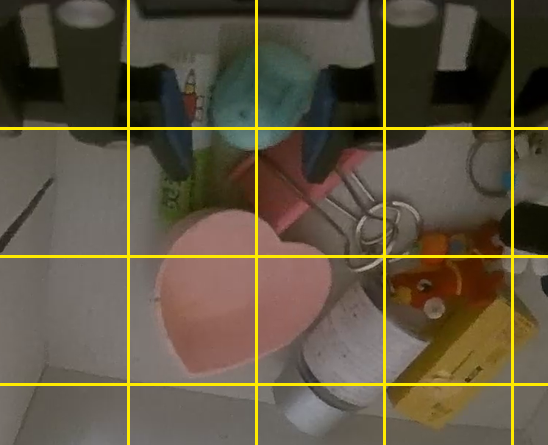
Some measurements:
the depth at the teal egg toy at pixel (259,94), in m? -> 0.179 m
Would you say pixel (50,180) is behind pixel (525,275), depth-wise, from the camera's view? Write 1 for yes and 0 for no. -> 0
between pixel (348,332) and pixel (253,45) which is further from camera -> pixel (348,332)
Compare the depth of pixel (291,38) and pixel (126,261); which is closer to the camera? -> pixel (291,38)
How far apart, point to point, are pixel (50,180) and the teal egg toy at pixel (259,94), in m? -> 0.089 m
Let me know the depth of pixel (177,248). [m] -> 0.176 m
